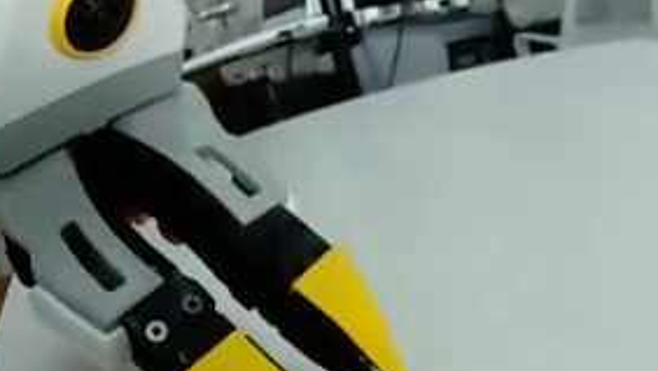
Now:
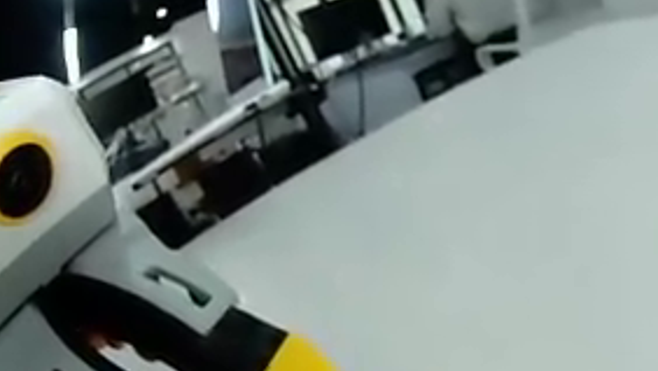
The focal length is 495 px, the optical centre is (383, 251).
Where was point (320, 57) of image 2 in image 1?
[358, 5]
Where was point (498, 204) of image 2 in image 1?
[522, 185]
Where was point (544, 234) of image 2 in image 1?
[567, 226]
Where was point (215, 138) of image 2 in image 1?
[241, 57]
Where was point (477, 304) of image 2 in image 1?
[488, 280]
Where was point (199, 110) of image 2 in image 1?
[225, 30]
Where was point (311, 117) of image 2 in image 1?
[340, 59]
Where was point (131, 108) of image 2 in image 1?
hidden
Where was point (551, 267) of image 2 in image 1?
[570, 260]
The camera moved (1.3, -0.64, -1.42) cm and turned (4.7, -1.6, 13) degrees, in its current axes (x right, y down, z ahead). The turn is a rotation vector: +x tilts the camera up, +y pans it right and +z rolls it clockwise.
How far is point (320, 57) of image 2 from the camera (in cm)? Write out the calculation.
Match in image 1: (358, 5)
Lens distortion: too large to triangulate
Depth ≈ 239.7 cm
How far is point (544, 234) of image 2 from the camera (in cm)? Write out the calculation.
Match in image 1: (567, 226)
Lens distortion: too large to triangulate
Depth ≈ 26.8 cm
